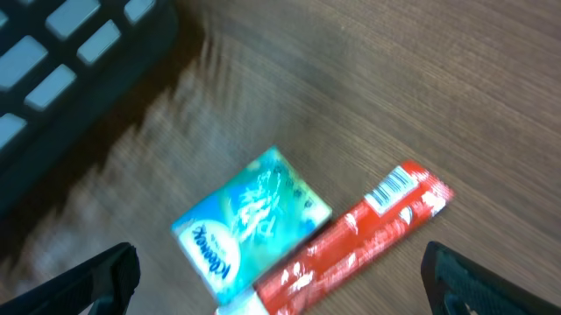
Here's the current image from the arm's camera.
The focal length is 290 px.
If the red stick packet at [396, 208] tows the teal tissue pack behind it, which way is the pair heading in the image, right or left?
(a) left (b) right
b
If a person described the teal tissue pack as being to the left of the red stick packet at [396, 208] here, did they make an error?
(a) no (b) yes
a
